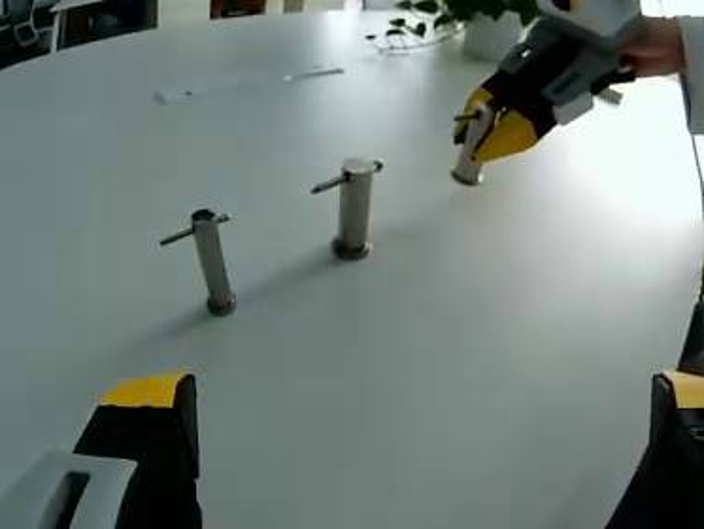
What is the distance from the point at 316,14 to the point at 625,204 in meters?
1.045

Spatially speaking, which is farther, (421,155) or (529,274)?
(421,155)

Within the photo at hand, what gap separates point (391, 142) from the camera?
1.316 feet

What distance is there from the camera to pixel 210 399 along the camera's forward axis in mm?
185

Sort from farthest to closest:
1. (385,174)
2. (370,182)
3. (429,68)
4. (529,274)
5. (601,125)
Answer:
(429,68) > (601,125) > (385,174) > (529,274) > (370,182)

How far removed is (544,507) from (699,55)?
0.330m

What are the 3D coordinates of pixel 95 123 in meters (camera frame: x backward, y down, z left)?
(-0.394, -0.152, 0.322)

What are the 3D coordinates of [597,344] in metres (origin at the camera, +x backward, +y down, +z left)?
(-0.220, 0.057, -0.154)

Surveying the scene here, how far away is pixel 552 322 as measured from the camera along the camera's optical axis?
235 millimetres

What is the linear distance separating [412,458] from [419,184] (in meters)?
0.241

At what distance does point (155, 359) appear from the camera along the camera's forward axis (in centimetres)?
19.6

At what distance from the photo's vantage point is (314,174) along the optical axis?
0.343 meters

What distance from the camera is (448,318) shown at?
23.5cm

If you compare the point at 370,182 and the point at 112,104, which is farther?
the point at 112,104

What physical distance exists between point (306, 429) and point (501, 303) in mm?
146

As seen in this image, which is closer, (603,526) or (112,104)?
(603,526)

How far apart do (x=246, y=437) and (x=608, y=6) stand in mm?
326

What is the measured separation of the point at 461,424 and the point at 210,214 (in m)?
0.160

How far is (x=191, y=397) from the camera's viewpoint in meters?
0.111

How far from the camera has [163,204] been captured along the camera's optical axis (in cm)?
29.4

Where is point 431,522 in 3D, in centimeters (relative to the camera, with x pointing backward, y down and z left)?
(-14.7, 11.5, -2.9)

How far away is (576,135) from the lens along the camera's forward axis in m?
0.487

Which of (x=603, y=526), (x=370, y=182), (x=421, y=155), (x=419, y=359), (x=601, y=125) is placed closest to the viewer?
(x=603, y=526)
